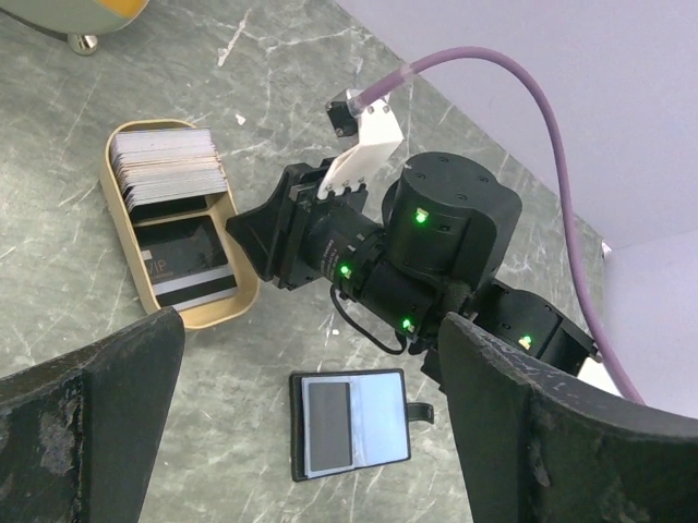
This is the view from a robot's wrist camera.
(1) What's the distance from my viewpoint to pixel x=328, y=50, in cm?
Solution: 63.4 cm
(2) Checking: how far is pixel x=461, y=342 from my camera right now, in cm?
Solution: 12.6 cm
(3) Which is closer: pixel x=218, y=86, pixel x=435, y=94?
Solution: Pixel x=218, y=86
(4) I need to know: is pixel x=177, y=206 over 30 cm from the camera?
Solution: Yes
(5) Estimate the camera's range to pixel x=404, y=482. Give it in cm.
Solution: 53.8 cm
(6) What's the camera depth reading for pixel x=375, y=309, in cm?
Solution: 33.2 cm
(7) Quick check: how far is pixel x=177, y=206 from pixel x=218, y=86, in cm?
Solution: 15.6 cm
